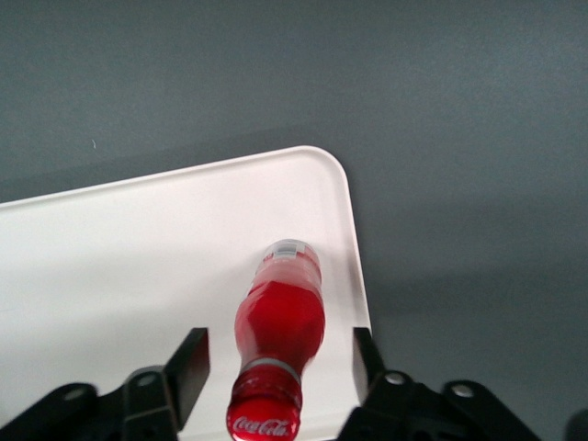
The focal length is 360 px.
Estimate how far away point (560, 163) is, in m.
0.291
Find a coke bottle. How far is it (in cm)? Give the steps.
Pixel: (280, 314)
Edge pixels: (236, 337), (319, 345)
Apparent span = √((319 − 236)² + (345 − 337)²) = 83 px
Physical span ≈ 4.2 cm
Depth = focal length × physical span / apparent span = 360 × 4.2 / 83 = 18.2 cm
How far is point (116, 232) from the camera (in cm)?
30.0
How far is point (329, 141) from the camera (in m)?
0.289
